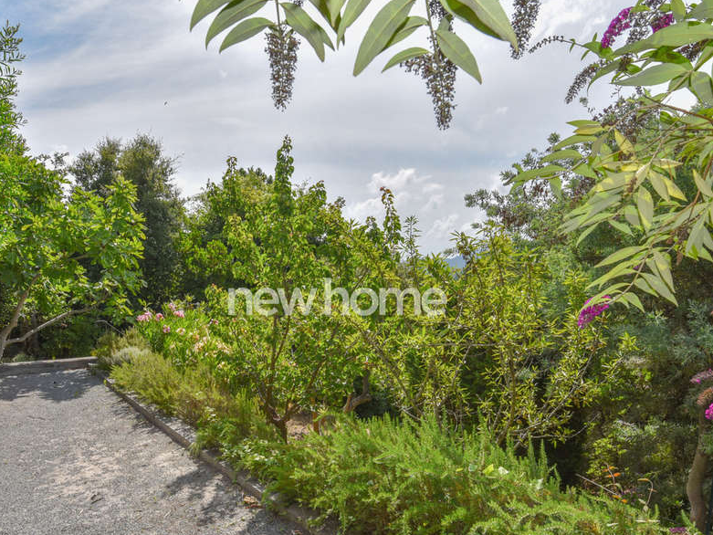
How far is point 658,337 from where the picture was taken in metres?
4.12

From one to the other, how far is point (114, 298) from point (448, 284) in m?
7.37

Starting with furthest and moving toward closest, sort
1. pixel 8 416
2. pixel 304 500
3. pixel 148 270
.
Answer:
pixel 148 270, pixel 8 416, pixel 304 500

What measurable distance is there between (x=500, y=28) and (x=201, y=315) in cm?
625

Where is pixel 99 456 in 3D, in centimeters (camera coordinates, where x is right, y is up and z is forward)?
(-240, -175, 465)

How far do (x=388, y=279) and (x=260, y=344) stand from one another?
1.34 meters

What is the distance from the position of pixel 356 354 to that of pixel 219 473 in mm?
1535

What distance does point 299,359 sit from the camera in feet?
15.4

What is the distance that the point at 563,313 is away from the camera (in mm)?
4879

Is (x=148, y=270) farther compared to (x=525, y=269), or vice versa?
(x=148, y=270)

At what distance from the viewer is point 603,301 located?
1.41 m

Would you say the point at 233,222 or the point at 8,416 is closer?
the point at 233,222

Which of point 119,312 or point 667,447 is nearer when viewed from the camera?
point 667,447

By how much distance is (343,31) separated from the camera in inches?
20.5

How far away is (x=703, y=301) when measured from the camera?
4.31 meters

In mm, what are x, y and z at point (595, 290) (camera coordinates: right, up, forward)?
(1754, -180, 3895)

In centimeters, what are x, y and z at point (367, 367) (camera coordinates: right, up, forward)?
(9, -94, 482)

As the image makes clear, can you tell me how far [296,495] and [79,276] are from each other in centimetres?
731

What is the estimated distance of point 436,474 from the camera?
2.74 m

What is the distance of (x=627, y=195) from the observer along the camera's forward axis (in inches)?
47.5

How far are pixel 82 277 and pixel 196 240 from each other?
5.05 metres

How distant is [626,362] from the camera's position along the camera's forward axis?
4088 millimetres

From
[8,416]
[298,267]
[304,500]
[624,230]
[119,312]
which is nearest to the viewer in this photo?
[624,230]
